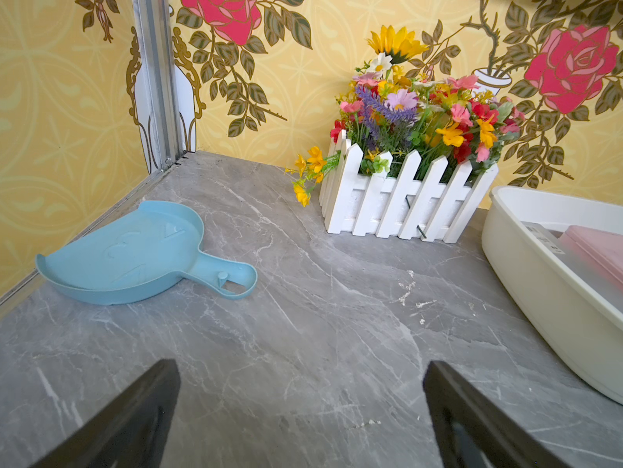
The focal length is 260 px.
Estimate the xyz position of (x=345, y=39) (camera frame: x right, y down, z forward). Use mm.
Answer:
(53, -290, 412)

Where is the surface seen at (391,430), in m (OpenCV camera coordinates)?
(0.057, 0.133, 0.197)

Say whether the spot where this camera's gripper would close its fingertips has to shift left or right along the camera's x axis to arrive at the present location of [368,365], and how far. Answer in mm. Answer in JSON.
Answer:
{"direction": "right", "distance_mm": 54}

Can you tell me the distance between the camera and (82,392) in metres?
0.173

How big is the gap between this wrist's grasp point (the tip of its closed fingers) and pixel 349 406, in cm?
13.5

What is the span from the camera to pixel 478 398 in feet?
0.256

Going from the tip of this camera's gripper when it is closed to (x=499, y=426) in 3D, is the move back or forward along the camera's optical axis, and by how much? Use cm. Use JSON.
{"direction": "back", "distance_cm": 2.7}

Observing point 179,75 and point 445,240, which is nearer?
point 445,240

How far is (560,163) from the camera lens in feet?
1.666

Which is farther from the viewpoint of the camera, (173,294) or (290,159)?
(290,159)

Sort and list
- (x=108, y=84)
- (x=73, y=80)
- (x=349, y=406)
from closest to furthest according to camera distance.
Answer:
(x=349, y=406) < (x=73, y=80) < (x=108, y=84)

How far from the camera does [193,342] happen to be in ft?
0.706

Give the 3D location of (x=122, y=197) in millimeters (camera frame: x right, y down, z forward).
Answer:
(-312, -57, 412)

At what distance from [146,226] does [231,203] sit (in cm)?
11.5

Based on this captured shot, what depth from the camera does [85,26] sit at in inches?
11.46

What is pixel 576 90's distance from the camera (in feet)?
1.452

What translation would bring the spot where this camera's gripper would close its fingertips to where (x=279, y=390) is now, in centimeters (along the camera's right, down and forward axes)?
(-1.9, 6.4, 10.5)

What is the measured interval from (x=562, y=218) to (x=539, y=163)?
0.136m

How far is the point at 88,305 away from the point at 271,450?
0.190m

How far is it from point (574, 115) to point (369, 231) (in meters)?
0.415

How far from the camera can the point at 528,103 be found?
0.456 m

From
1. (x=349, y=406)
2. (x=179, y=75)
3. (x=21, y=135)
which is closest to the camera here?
(x=349, y=406)

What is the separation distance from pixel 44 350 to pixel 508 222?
460 millimetres

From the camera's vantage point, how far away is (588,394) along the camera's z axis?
25.3cm

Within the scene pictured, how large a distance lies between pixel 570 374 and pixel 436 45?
1.417 ft

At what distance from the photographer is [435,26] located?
15.87 inches

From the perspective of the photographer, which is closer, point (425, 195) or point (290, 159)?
point (425, 195)
